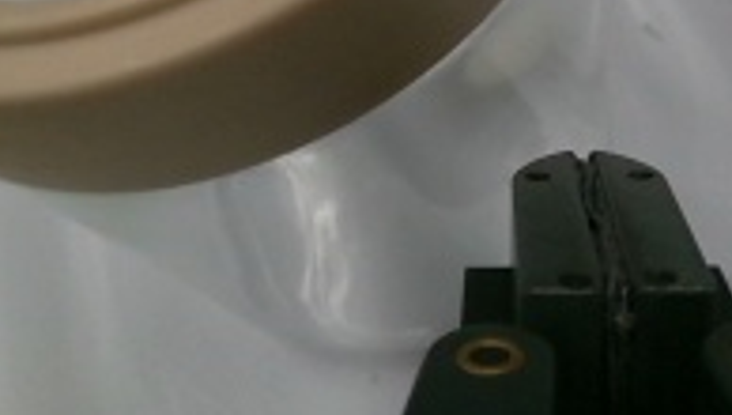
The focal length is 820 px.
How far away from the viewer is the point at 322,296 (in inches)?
5.97

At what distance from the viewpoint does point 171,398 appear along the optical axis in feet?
0.51

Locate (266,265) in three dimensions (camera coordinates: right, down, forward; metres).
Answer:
(-0.017, 0.011, 0.157)

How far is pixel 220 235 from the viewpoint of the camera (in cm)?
16.2

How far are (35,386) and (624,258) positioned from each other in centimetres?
12.3

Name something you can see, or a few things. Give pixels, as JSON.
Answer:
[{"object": "thick tan ring", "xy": [167, 69]}]

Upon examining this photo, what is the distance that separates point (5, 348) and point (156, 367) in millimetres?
32

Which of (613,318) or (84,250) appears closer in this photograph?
(613,318)

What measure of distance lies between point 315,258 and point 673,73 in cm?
7.5

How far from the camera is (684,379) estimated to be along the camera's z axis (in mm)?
72

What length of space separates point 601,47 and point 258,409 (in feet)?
0.30

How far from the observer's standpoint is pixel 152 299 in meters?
0.16

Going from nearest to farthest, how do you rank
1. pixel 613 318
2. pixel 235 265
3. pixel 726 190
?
pixel 613 318
pixel 726 190
pixel 235 265

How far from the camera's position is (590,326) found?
0.247 feet

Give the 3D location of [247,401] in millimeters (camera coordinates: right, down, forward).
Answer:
(-20, 33, 149)

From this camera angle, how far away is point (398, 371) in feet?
0.46

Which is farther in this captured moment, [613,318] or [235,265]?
[235,265]

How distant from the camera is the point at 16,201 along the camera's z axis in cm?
18.3
